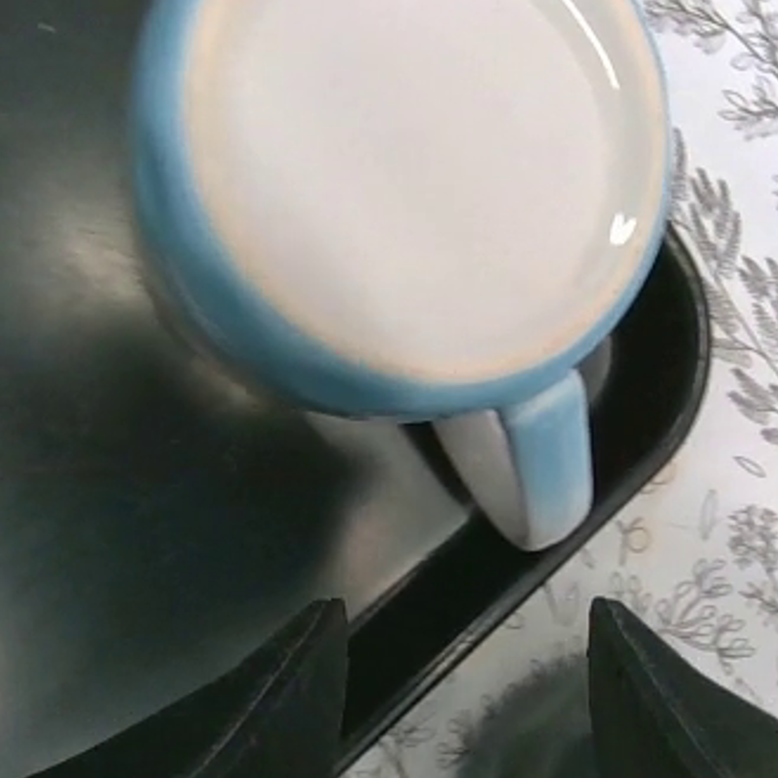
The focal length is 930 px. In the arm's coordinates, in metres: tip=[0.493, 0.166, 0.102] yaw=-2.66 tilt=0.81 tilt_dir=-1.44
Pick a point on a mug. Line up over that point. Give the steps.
Mug: pixel (403, 138)
Going straight down, the gripper lands at: (352, 537)
Error right in the image ≈ -0.013 m (measured in the arm's xy plane; from this camera angle, the point appears right of the landing spot)
Error up in the image ≈ 0.071 m
Image right, in the arm's axes = (cos(yaw), sin(yaw)) = (cos(-2.66), sin(-2.66)) = (-0.886, -0.463)
Image up, in the arm's axes = (-sin(yaw), cos(yaw)) = (0.463, -0.886)
Move = error right * image right + error up * image up = -0.013 * (-0.886, -0.463) + 0.071 * (0.463, -0.886) = (0.044, -0.057) m
Target = tip + move = (0.493, 0.166) + (0.044, -0.057) = (0.537, 0.109) m
Distance to move = sqrt(0.044^2 + (-0.057)^2) = 0.072 m
Already lined up (within 0.02 m)? 0.072 >= 0.02, so no
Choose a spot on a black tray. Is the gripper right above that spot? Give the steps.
Black tray: pixel (8, 521)
Going straight down, the gripper lands at: (352, 537)
Error right in the image ≈ -0.076 m
Error up in the image ≈ 0.007 m
Image right, in the arm's axes = (cos(yaw), sin(yaw)) = (cos(-2.66), sin(-2.66)) = (-0.886, -0.463)
Image up, in the arm's axes = (-sin(yaw), cos(yaw)) = (0.463, -0.886)
Move = error right * image right + error up * image up = -0.076 * (-0.886, -0.463) + 0.007 * (0.463, -0.886) = (0.071, 0.029) m
Target = tip + move = (0.493, 0.166) + (0.071, 0.029) = (0.564, 0.195) m
Distance to move = sqrt(0.071^2 + 0.029^2) = 0.077 m
Lined up (within 0.02 m)? 0.077 >= 0.02, so no
